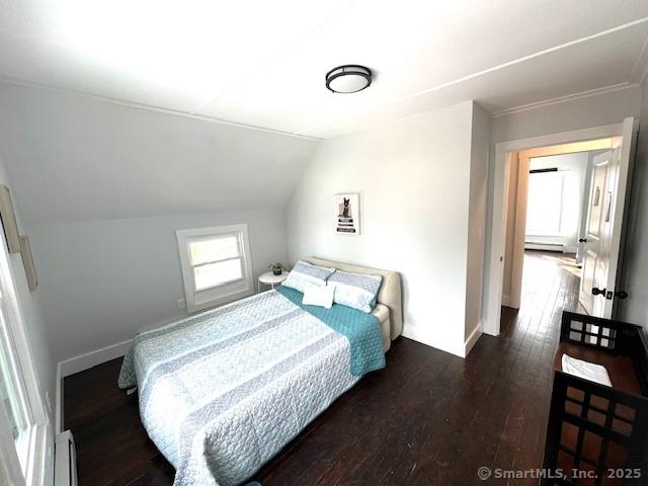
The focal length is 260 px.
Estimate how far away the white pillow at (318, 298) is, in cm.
297.1
